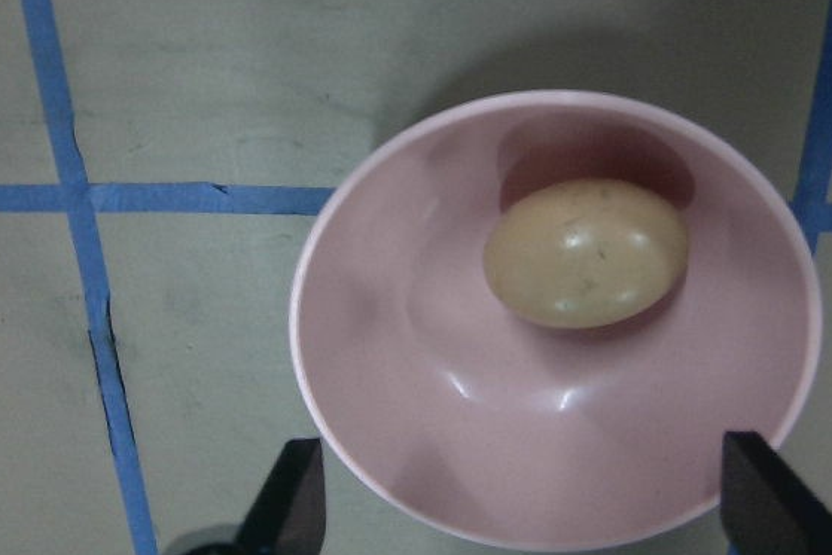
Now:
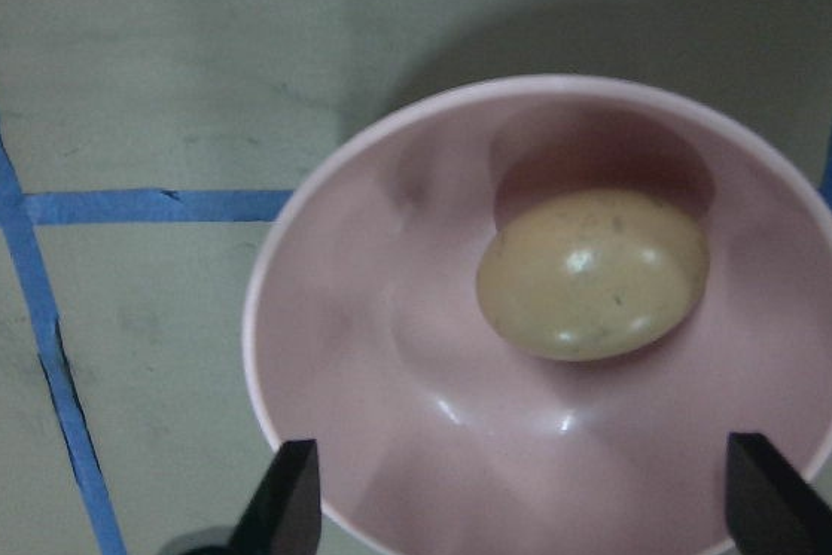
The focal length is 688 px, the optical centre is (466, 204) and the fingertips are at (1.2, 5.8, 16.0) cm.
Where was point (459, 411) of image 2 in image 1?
[468, 386]
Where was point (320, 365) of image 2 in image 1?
[350, 343]
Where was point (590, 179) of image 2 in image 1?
[585, 174]
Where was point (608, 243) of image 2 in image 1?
[599, 222]
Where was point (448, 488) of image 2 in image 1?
[461, 461]
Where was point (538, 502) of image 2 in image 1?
[539, 474]
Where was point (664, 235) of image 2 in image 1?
[648, 219]
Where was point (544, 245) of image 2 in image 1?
[543, 223]
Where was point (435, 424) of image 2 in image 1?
[447, 400]
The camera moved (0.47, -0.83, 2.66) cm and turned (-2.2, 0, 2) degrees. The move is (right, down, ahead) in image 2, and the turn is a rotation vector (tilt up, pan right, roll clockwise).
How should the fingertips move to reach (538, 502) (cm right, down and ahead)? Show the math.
In image 1: (539, 474)
Lens distortion: small
With the camera's turn undone = (539, 474) rotated by (2.2, 0, -2) degrees = (547, 441)
Disparity in y = 441 - 502 = -61 px
Pixels from centre = 441 - 204 = 237 px
Depth = (focal length * move down - pixels from centre * move ahead) / disparity = (688 * (-0.83) - 237 * 2.66) / (-61) = (-571.04 - 630.42) / (-61) = -1201.46 / (-61) = 19.7 cm
Right of the camera = (x - centre x) * depth / focal length = (538 - 466) * 19.7 / 688 = 2.1 cm
Down from the camera = (y - centre y) * depth / focal length = (502 - 204) * 19.7 / 688 = 8.5 cm
Offset = (right, down, depth) - fingertips = (2.1, 8.5, 19.7) - (1.2, 5.8, 16.0) = (0.9, 2.7, 3.7) cm
Would closing now pinch that exact spot? no
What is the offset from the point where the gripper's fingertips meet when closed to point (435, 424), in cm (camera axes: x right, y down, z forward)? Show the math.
In image 1: (447, 400)
Lens distortion: small
With the camera's turn undone = (447, 400) rotated by (2.2, 0, -2) degrees = (454, 372)
Disparity in y = 372 - 424 = -52 px
Pixels from centre = 372 - 204 = 168 px
Depth = (focal length * move down - pixels from centre * move ahead) / disparity = (688 * (-0.83) - 168 * 2.66) / (-52) = (-571.04 - 446.88) / (-52) = -1017.92 / (-52) = 19.6 cm
Right of the camera = (x - centre x) * depth / focal length = (435 - 466) * 19.6 / 688 = -0.9 cm
Down from the camera = (y - centre y) * depth / focal length = (424 - 204) * 19.6 / 688 = 6.3 cm
Offset = (right, down, depth) - fingertips = (-0.9, 6.3, 19.6) - (1.2, 5.8, 16.0) = (-2.1, 0.5, 3.6) cm
Would closing now pinch that exact spot? no
